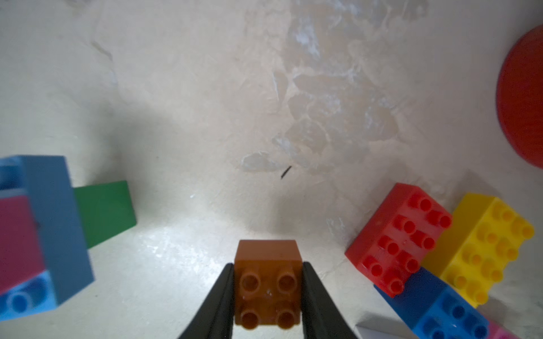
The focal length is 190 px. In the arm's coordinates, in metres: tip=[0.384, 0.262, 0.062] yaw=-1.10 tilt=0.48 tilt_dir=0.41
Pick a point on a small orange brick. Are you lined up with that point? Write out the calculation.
Small orange brick: pixel (267, 290)
Going straight down, the gripper lands at: (269, 276)
Offset right in the picture ~ -0.001 m
Offset up in the picture ~ 0.000 m
Picture right, in the arm's axes = (cos(yaw), sin(yaw)) = (cos(-1.10), sin(-1.10)) = (0.454, -0.891)
Picture up, in the arm's axes = (-sin(yaw), cos(yaw)) = (0.891, 0.454)
Move = offset right * picture right + offset up * picture up = -0.001 * (0.454, -0.891) + 0.000 * (0.891, 0.454) = (0.000, 0.001) m
Target = tip + move = (0.384, 0.262) + (0.000, 0.001) = (0.384, 0.263) m
Distance to move = sqrt(0.000**2 + 0.001**2) = 0.001 m
Lined up (within 0.02 m)? 0.001 < 0.02, so yes
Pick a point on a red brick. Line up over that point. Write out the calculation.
Red brick: pixel (396, 235)
Going straight down, the gripper lands at: (269, 276)
Offset right in the picture ~ 0.085 m
Offset up in the picture ~ 0.011 m
Picture right, in the arm's axes = (cos(yaw), sin(yaw)) = (cos(-1.10), sin(-1.10)) = (0.454, -0.891)
Picture up, in the arm's axes = (-sin(yaw), cos(yaw)) = (0.891, 0.454)
Move = offset right * picture right + offset up * picture up = 0.085 * (0.454, -0.891) + 0.011 * (0.891, 0.454) = (0.048, -0.071) m
Target = tip + move = (0.384, 0.262) + (0.048, -0.071) = (0.432, 0.191) m
Distance to move = sqrt(0.048**2 + (-0.071)**2) = 0.086 m
Lined up before the move (within 0.02 m)? 0.086 >= 0.02, so no
